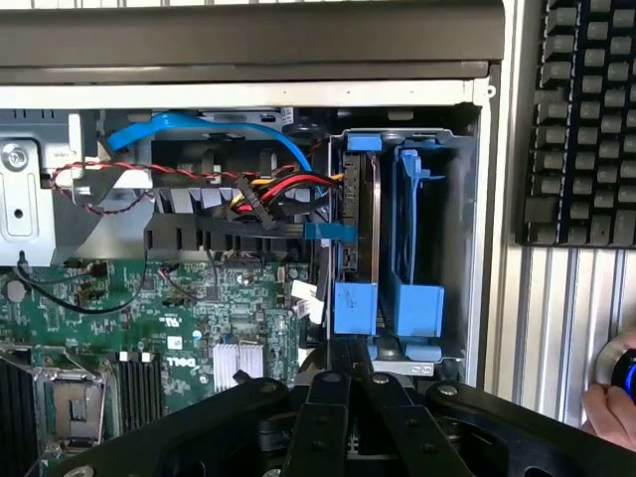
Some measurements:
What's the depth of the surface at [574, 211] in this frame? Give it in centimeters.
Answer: 30.4 centimeters
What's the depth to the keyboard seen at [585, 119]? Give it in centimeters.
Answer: 29.6 centimeters
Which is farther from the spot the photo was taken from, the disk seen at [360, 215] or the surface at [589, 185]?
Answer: the surface at [589, 185]
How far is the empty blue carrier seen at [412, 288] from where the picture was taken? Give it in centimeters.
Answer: 19.6 centimeters
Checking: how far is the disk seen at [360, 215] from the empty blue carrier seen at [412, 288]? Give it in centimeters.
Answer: 4.5 centimeters
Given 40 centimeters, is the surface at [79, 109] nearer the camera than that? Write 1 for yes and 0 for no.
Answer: 1
